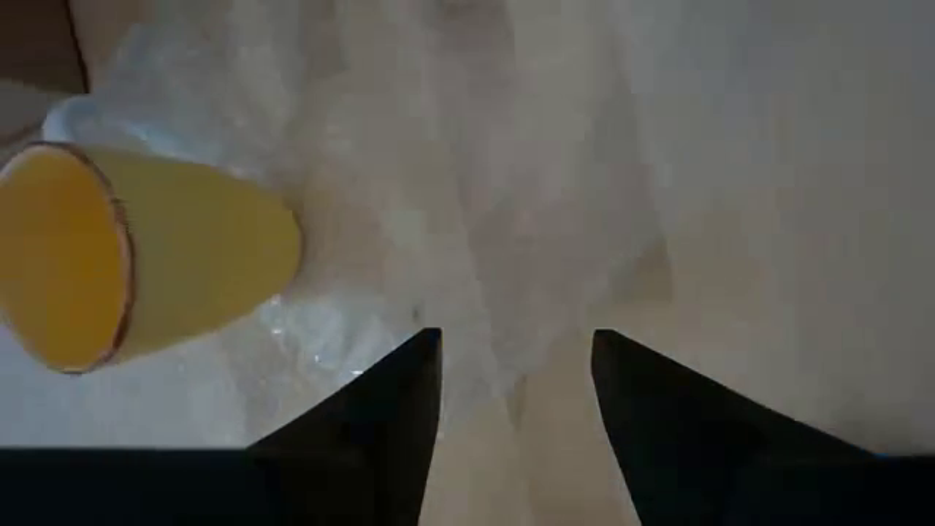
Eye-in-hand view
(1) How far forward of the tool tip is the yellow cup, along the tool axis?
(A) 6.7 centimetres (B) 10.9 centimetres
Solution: A
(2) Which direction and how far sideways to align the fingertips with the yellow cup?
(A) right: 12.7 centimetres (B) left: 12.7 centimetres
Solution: B
